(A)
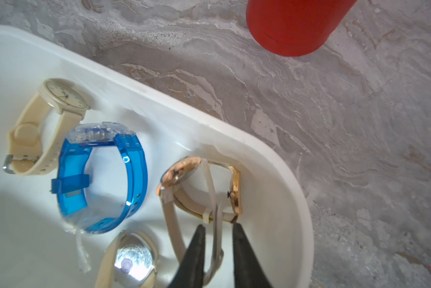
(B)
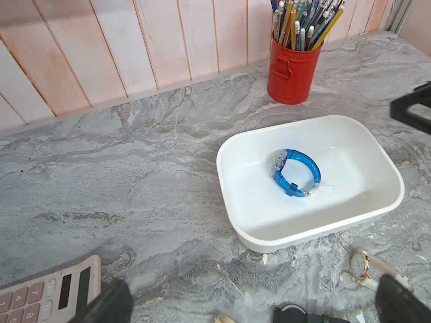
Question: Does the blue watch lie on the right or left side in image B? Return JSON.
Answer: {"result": "right"}

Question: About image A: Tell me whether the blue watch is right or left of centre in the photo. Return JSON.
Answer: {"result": "left"}

